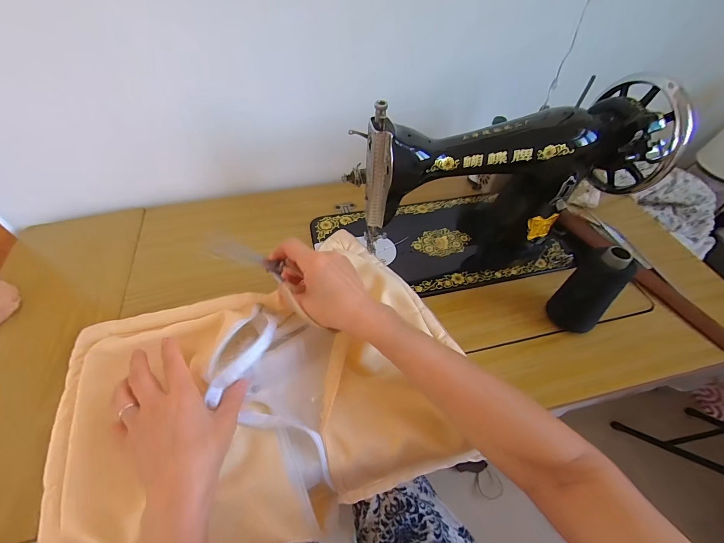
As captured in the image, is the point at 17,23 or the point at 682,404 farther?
the point at 682,404

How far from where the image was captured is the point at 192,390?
28.7 cm

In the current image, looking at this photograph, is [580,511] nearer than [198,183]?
Yes

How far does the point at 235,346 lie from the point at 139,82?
0.517m

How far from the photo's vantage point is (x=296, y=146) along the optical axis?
2.169 feet

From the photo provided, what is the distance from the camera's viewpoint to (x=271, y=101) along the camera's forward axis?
0.630 m

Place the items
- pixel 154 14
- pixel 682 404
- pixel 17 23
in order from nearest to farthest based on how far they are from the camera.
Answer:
pixel 17 23 < pixel 154 14 < pixel 682 404

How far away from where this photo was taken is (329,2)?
55.1 cm

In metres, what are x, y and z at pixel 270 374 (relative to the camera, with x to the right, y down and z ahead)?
(-0.099, 0.111, 0.353)

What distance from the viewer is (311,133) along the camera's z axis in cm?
65.2

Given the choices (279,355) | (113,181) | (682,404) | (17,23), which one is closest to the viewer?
(279,355)

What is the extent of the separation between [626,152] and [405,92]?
346mm

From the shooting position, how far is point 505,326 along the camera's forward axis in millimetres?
411

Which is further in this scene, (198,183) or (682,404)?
(682,404)

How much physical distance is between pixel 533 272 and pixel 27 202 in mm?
791

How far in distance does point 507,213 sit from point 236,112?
527 millimetres

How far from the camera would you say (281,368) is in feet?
1.162

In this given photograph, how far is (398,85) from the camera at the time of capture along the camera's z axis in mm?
571

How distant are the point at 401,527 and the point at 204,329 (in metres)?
0.402

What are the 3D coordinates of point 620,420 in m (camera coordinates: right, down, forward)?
(0.912, 0.525, 1.156)

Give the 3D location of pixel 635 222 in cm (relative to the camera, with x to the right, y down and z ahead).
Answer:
(47.8, -8.5, 57.2)

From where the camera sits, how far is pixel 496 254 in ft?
1.694

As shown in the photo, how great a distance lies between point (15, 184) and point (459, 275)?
68.8 centimetres
